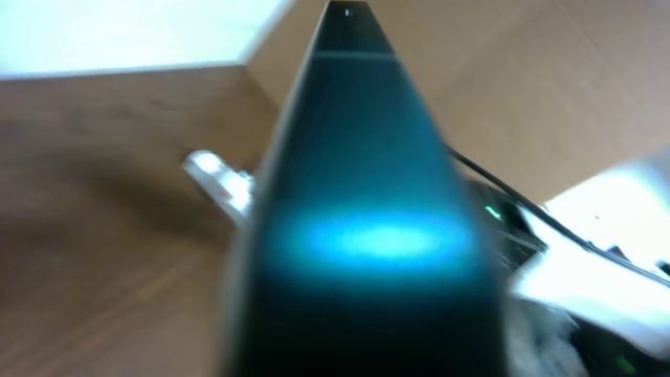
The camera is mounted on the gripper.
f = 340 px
estimated depth of the surface at x=32, y=207: 38 cm
camera range to the surface at x=136, y=316: 40 cm
lens-to-surface at x=63, y=164 distance: 43 cm
the surface at x=603, y=196 camera range: 219 cm
